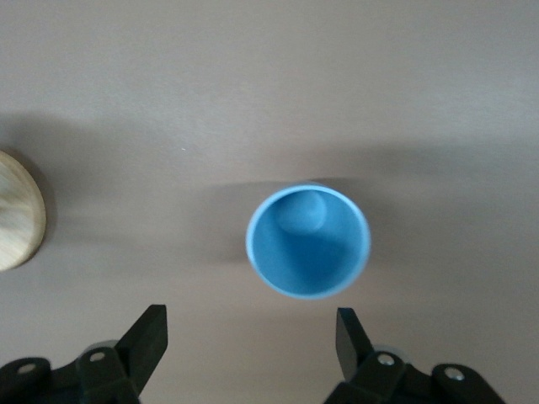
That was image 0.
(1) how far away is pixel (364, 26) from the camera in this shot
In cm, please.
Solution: 27.5 centimetres
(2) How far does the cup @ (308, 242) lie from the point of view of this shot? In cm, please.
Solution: 30.5 centimetres
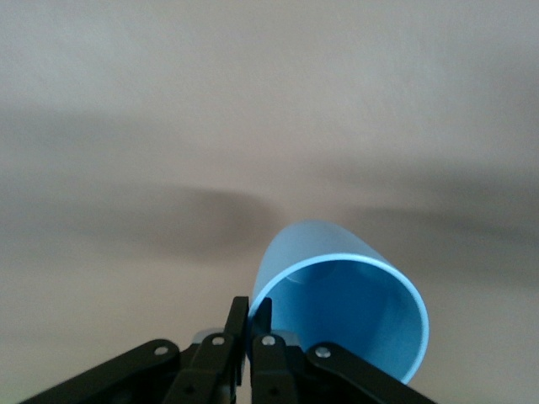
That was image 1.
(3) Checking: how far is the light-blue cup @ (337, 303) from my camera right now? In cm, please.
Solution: 20.9 centimetres
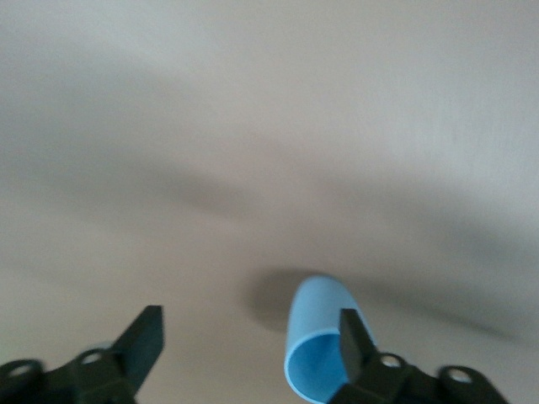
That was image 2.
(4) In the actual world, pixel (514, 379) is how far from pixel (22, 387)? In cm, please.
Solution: 47.8 centimetres
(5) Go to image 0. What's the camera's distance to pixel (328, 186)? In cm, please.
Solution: 30.4 centimetres
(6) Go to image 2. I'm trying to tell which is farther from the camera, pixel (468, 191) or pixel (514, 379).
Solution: Pixel (514, 379)
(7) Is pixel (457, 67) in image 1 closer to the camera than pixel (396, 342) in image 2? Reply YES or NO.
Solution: YES
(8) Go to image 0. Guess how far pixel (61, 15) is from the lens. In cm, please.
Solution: 28.2 centimetres
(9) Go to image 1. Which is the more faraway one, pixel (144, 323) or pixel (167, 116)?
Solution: Pixel (144, 323)
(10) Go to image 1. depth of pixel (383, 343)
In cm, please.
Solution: 15.7 centimetres
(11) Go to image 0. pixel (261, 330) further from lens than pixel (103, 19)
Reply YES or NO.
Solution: YES
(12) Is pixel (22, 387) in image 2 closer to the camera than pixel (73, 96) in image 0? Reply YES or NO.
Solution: YES
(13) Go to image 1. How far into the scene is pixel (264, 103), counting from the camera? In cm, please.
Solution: 29.4 centimetres
